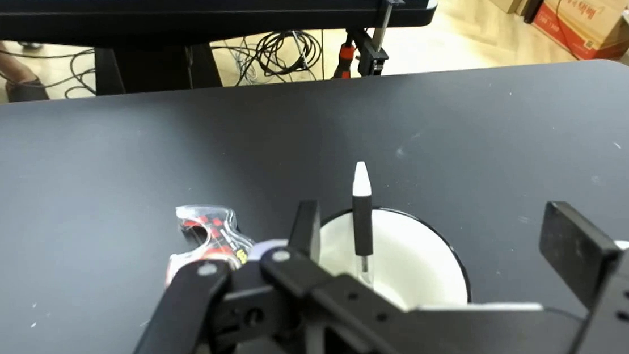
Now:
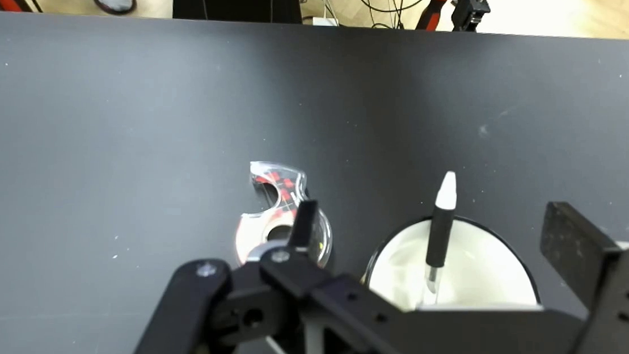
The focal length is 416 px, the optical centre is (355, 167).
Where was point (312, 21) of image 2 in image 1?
hidden
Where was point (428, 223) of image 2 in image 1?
[350, 215]
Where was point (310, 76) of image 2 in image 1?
[231, 128]
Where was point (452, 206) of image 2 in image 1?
[368, 192]
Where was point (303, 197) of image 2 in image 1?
[234, 232]
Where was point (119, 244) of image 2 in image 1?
[39, 313]
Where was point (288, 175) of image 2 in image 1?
[217, 214]
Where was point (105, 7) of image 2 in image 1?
hidden
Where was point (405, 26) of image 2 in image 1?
hidden
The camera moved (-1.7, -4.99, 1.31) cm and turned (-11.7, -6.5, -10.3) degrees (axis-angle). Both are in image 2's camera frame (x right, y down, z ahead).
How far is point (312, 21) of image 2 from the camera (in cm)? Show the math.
In image 1: hidden, so can't triangulate
Depth ≈ 136.5 cm
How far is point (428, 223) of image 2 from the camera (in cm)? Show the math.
In image 1: (350, 215)
Lens distortion: small
Corrected for the turn = (350, 215) rotated by (11.7, 6.5, 10.3) degrees = (396, 133)
Disparity in y = 133 − 223 = -90 px
Pixels from centre = 133 − 167 = -34 px
Depth = (focal length × move down − pixels from centre × move ahead) / disparity = (416 × (-4.99) − (-34) × 1.31) / (-90) = (-2075.84 − (-44.54)) / (-90) = -2031.3 / (-90) = 22.6 cm
